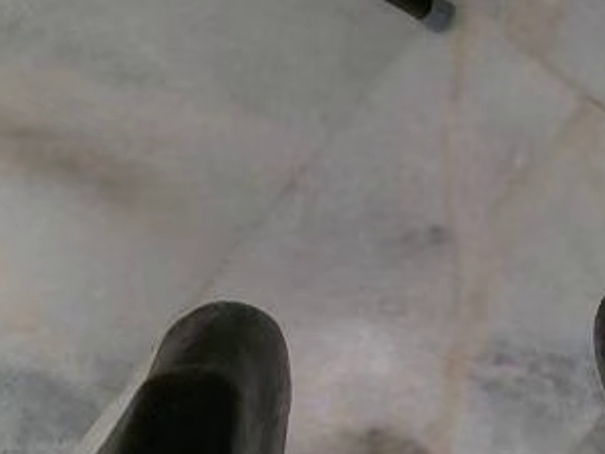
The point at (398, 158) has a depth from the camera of 26.5 in.
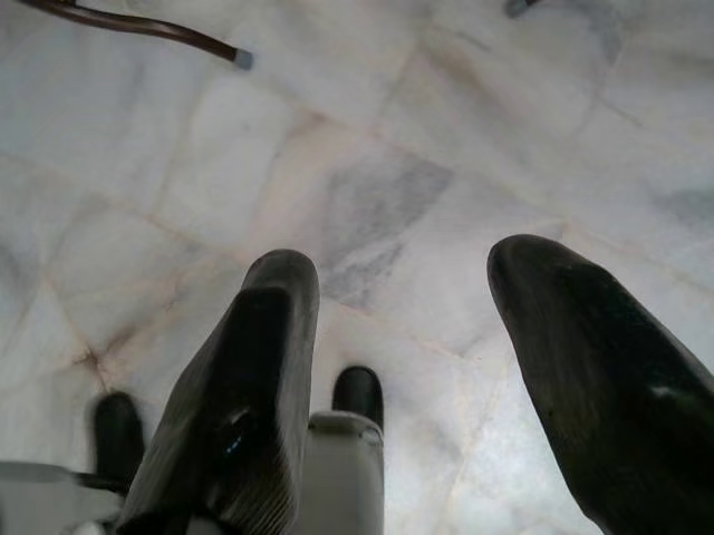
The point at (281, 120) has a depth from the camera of 26.9 in.
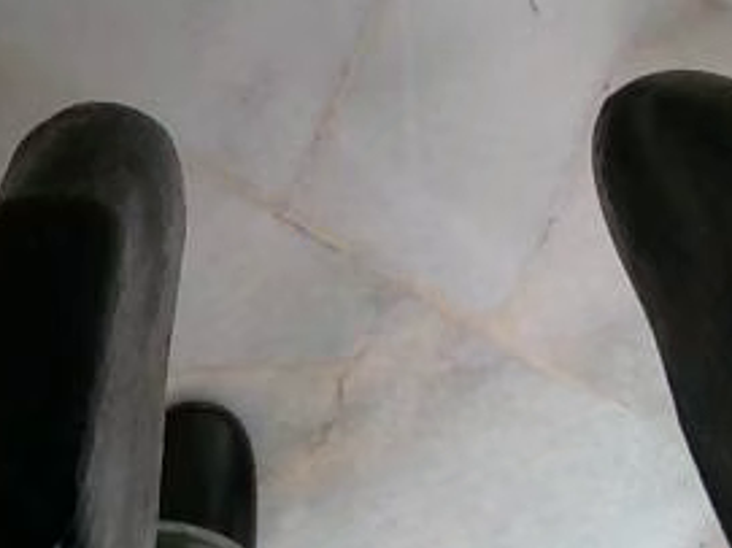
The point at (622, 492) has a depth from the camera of 26.4 in.
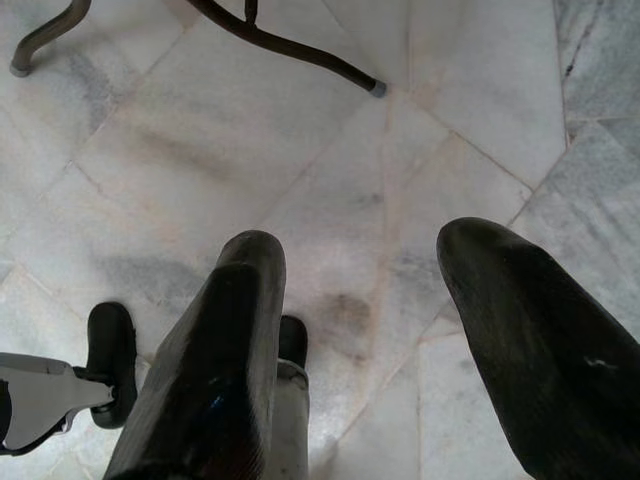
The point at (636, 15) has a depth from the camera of 27.1 in.
